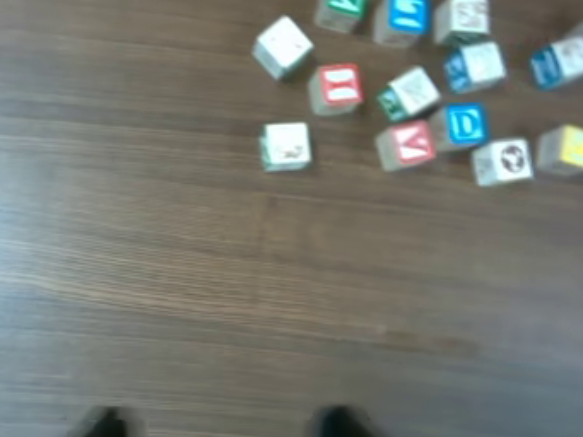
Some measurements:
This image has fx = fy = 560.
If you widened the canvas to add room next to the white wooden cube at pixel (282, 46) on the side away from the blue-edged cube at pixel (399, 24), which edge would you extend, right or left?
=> left
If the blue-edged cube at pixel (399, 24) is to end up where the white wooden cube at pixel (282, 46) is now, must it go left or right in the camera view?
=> left
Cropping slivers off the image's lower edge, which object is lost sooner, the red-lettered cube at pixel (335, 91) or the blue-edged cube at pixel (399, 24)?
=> the red-lettered cube
